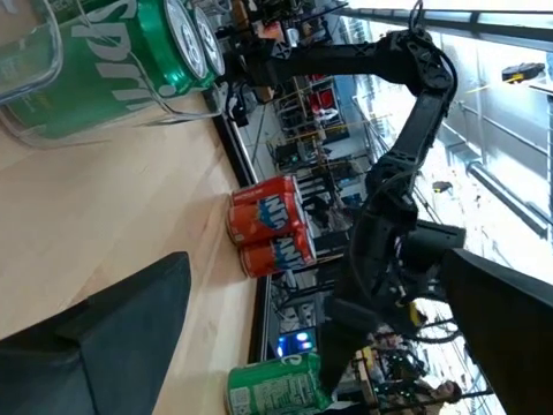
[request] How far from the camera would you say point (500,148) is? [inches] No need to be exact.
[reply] 163 in
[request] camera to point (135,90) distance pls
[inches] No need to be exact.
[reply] 10 in
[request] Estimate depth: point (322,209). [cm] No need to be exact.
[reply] 428 cm
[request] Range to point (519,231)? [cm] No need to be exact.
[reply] 388 cm
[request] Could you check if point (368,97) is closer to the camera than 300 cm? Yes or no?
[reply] no
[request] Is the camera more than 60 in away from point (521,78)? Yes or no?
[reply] yes
